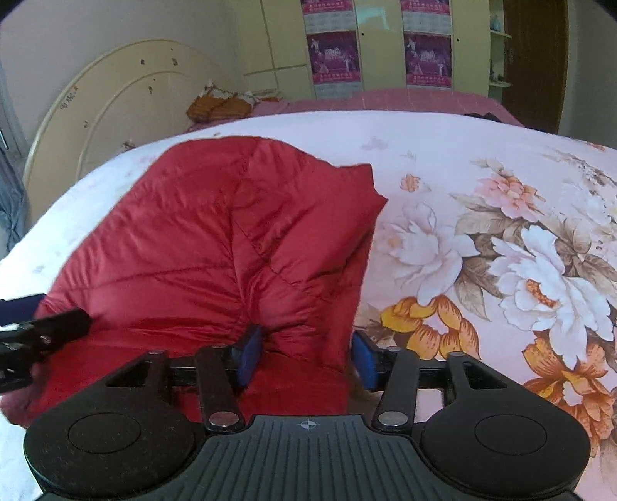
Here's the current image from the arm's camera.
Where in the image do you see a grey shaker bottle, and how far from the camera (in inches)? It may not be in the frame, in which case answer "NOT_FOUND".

NOT_FOUND

Estimate the distance between the camera and the surface at (466,274). In inches, please. No need to be exact. Number only.

8

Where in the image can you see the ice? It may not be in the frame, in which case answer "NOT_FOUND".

NOT_FOUND

How far does the surface at (361,75) sit from the surface at (218,61) in inches? No need to be exact. Number only.

42

